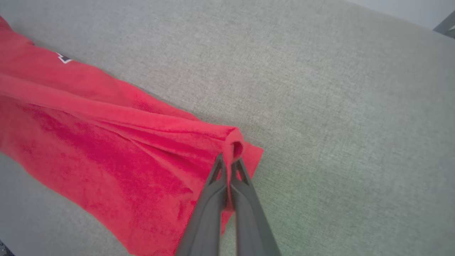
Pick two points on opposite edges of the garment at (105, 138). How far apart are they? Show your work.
Actual span ≈ 12.5 cm
Opposite edges: (76, 203), (131, 85)
Span in pixels = √((131 − 76)² + (203 − 85)²) = 130 px
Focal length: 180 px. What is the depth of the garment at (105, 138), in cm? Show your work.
Depth = focal length × actual span / span in pixels = 180 × 12.5 / 130 = 17.3 cm
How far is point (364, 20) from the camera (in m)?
0.22
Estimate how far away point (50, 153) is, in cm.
17.1
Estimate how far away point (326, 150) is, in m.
0.17
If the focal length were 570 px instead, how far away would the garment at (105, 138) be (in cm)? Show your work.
Depth = focal length × actual span / span in pixels = 570 × 12.5 / 130 = 54.8 cm
